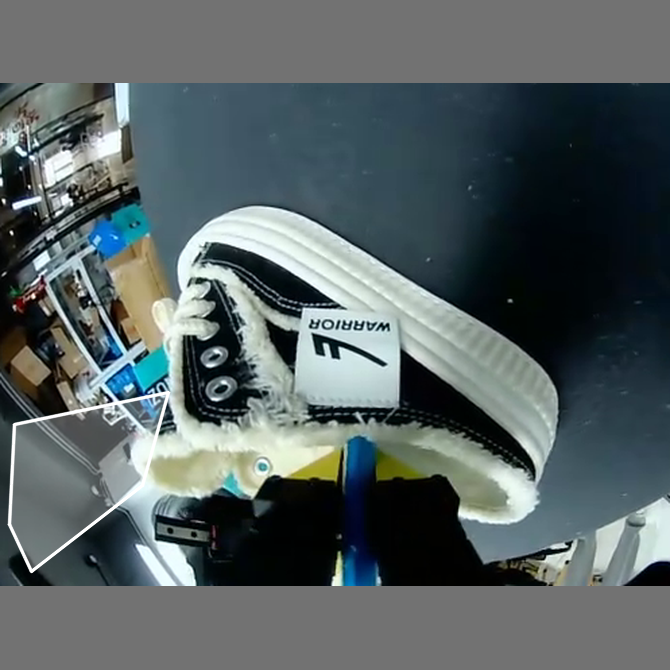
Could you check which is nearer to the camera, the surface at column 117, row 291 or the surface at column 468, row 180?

surface at column 468, row 180

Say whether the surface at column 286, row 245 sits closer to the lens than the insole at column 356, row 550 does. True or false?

False.

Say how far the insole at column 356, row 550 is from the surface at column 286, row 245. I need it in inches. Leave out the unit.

4.9

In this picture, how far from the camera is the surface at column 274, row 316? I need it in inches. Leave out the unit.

4.5

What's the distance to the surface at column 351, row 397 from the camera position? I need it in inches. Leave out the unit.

3.4

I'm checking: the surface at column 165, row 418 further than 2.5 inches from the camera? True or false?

True.

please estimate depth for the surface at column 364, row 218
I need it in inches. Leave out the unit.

4.7

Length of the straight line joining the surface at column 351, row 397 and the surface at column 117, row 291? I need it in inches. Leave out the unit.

34.6

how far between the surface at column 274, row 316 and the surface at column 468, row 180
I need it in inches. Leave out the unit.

3.6

